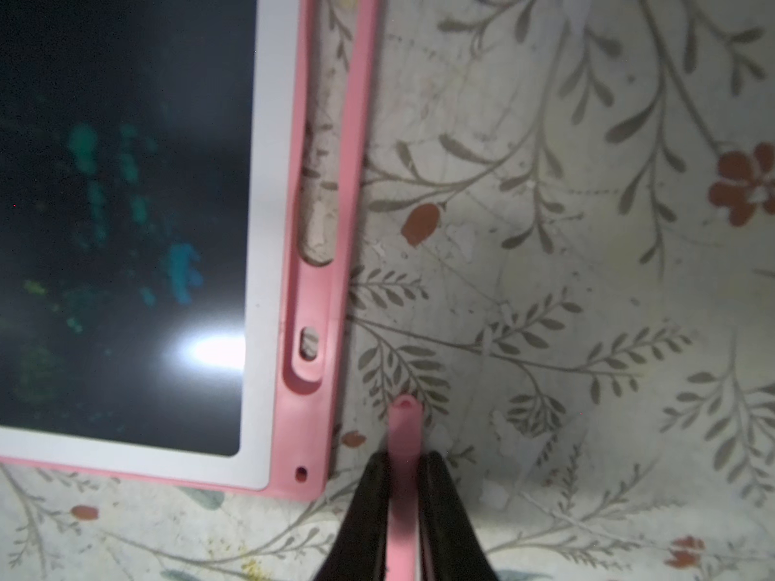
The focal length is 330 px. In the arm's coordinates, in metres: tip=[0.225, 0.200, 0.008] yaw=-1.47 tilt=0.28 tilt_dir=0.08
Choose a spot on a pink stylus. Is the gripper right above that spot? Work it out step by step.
Pink stylus: at (404, 427)
Where the gripper would land: (411, 471)
Error right in the picture ≈ -0.002 m
Error up in the picture ≈ 0.014 m
Picture right, in the arm's axes = (cos(yaw), sin(yaw)) = (cos(-1.47), sin(-1.47)) = (0.101, -0.995)
Picture up, in the arm's axes = (-sin(yaw), cos(yaw)) = (0.995, 0.101)
Move = error right × picture right + error up × picture up = -0.002 × (0.101, -0.995) + 0.014 × (0.995, 0.101) = (0.014, 0.003) m
New position = tip + move = (0.225, 0.200) + (0.014, 0.003) = (0.239, 0.203) m
Distance to move = √(0.014² + 0.003²) = 0.014 m
Lined up (within 0.02 m)? 0.014 < 0.02, so yes
